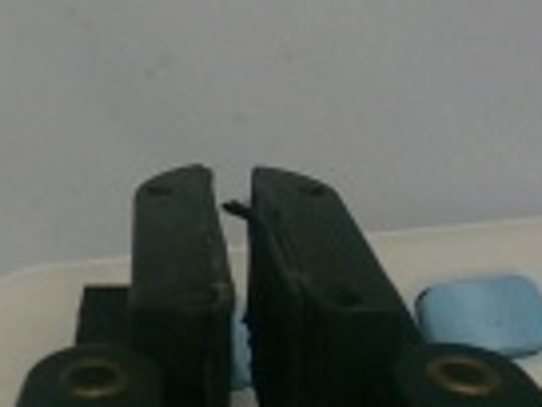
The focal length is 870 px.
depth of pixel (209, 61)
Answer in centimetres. 18 cm
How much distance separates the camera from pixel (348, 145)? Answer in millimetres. 173 mm
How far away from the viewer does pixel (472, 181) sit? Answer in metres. 0.17 m
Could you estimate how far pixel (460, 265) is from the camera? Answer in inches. 5 in
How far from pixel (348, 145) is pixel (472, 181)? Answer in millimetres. 25 mm
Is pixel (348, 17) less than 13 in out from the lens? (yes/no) yes
